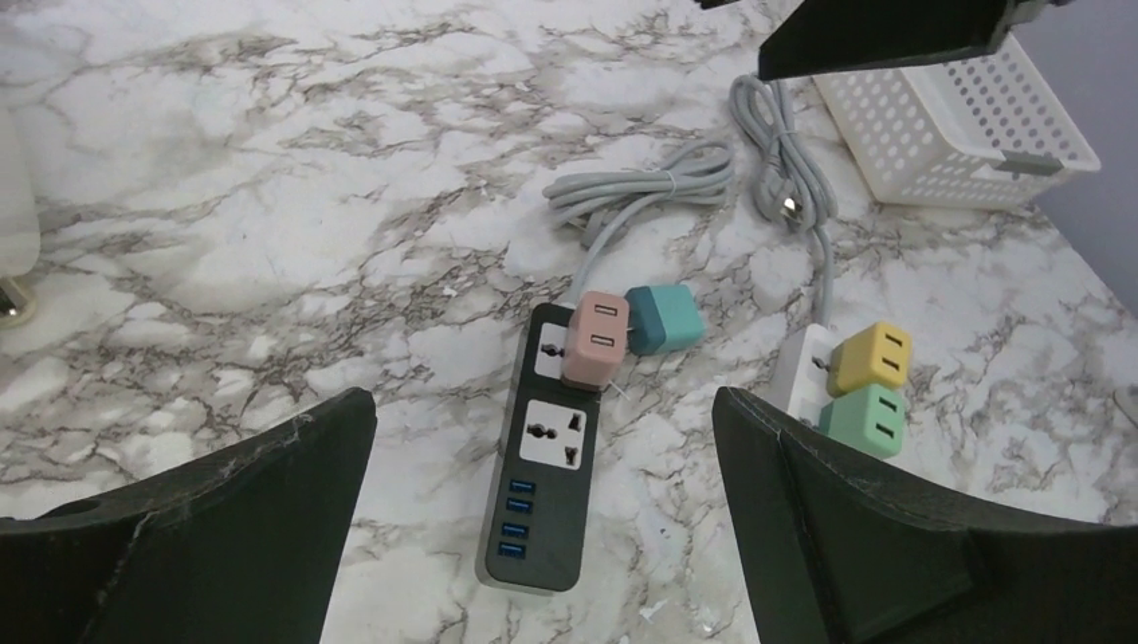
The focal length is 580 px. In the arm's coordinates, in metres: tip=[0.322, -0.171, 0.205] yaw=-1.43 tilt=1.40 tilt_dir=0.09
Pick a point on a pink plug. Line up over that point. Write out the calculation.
Pink plug: pixel (599, 322)
Where the gripper would land: (454, 535)
Gap right in the image ≈ 0.055 m
Gap up in the image ≈ 0.095 m
Image right, in the arm's axes = (cos(yaw), sin(yaw)) = (cos(-1.43), sin(-1.43)) = (0.140, -0.990)
Image up, in the arm's axes = (-sin(yaw), cos(yaw)) = (0.990, 0.140)
Move = gap right * image right + gap up * image up = 0.055 * (0.140, -0.990) + 0.095 * (0.990, 0.140) = (0.102, -0.041) m
Goal = tip + move = (0.322, -0.171) + (0.102, -0.041) = (0.424, -0.212) m
Length of the move = sqrt(0.102^2 + (-0.041)^2) = 0.110 m
Lined up to begin with (within 0.02 m)? 0.110 >= 0.02, so no
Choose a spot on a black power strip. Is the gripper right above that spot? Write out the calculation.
Black power strip: pixel (532, 549)
Where the gripper would land: (454, 535)
Gap right in the image ≈ 0.035 m
Gap up in the image ≈ -0.010 m
Image right, in the arm's axes = (cos(yaw), sin(yaw)) = (cos(-1.43), sin(-1.43)) = (0.140, -0.990)
Image up, in the arm's axes = (-sin(yaw), cos(yaw)) = (0.990, 0.140)
Move = gap right * image right + gap up * image up = 0.035 * (0.140, -0.990) + (-0.010) * (0.990, 0.140) = (-0.005, -0.036) m
Goal = tip + move = (0.322, -0.171) + (-0.005, -0.036) = (0.317, -0.207) m
Length of the move = sqrt((-0.005)^2 + (-0.036)^2) = 0.036 m
Lined up (within 0.02 m)? 0.036 >= 0.02, so no
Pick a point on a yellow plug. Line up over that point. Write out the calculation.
Yellow plug: pixel (871, 356)
Where the gripper would land: (454, 535)
Gap right in the image ≈ 0.233 m
Gap up in the image ≈ 0.103 m
Image right, in the arm's axes = (cos(yaw), sin(yaw)) = (cos(-1.43), sin(-1.43)) = (0.140, -0.990)
Image up, in the arm's axes = (-sin(yaw), cos(yaw)) = (0.990, 0.140)
Move = gap right * image right + gap up * image up = 0.233 * (0.140, -0.990) + 0.103 * (0.990, 0.140) = (0.135, -0.216) m
Goal = tip + move = (0.322, -0.171) + (0.135, -0.216) = (0.457, -0.387) m
Length of the move = sqrt(0.135^2 + (-0.216)^2) = 0.255 m
Lined up to begin with (within 0.02 m)? 0.255 >= 0.02, so no
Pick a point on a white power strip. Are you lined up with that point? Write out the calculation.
White power strip: pixel (800, 396)
Where the gripper would land: (454, 535)
Gap right in the image ≈ 0.211 m
Gap up in the image ≈ 0.091 m
Image right, in the arm's axes = (cos(yaw), sin(yaw)) = (cos(-1.43), sin(-1.43)) = (0.140, -0.990)
Image up, in the arm's axes = (-sin(yaw), cos(yaw)) = (0.990, 0.140)
Move = gap right * image right + gap up * image up = 0.211 * (0.140, -0.990) + 0.091 * (0.990, 0.140) = (0.120, -0.196) m
Goal = tip + move = (0.322, -0.171) + (0.120, -0.196) = (0.442, -0.367) m
Length of the move = sqrt(0.120^2 + (-0.196)^2) = 0.230 m
Lined up (within 0.02 m)? 0.230 >= 0.02, so no
